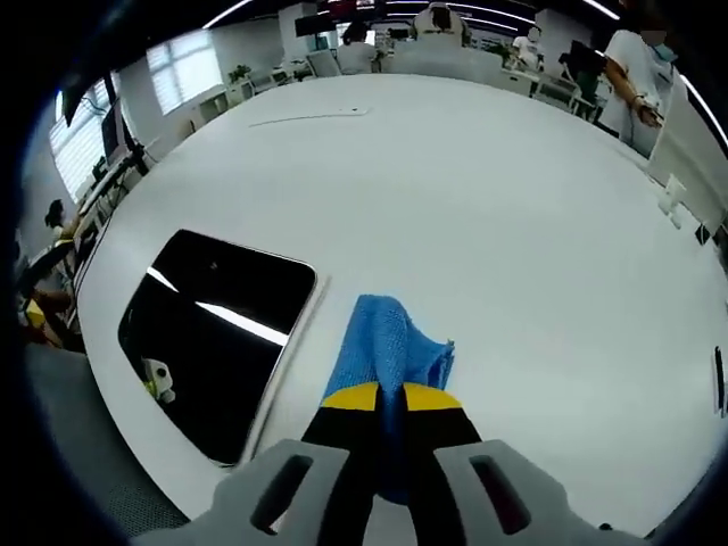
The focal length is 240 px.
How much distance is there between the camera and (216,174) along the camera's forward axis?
0.30m

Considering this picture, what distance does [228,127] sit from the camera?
476 mm

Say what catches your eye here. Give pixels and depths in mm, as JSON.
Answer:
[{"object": "white table", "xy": [501, 217], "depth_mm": 198}, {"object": "blue cleaning cloth", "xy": [387, 346], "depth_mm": 111}]

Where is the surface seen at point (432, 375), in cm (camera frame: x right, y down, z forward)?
(2.9, 5.0, 11.2)

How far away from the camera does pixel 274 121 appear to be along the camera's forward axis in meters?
0.43

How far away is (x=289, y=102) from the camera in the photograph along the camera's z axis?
0.53 metres

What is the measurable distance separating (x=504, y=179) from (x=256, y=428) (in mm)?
327

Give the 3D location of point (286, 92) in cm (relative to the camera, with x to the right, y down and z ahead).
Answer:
(-34.3, -70.7, 66.8)

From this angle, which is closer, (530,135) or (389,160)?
(389,160)

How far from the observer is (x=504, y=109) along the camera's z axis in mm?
431

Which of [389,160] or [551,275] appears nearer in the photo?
[551,275]

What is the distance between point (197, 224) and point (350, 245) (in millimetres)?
198

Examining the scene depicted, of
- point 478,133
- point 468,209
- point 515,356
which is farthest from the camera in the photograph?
point 478,133

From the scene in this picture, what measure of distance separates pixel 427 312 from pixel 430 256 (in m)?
0.05

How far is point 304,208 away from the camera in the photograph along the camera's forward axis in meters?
0.22

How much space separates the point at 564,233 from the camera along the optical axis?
0.19m

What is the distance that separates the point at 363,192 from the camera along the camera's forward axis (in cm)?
22.5

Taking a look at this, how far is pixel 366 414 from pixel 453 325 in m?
0.09
